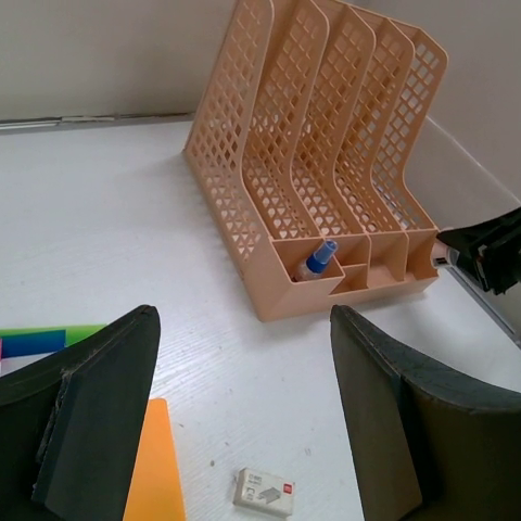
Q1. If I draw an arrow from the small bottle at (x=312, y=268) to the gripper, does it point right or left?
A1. Left.

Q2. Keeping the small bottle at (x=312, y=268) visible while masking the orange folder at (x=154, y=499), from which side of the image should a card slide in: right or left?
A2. Left.

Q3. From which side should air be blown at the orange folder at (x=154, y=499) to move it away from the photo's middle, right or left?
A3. Right.

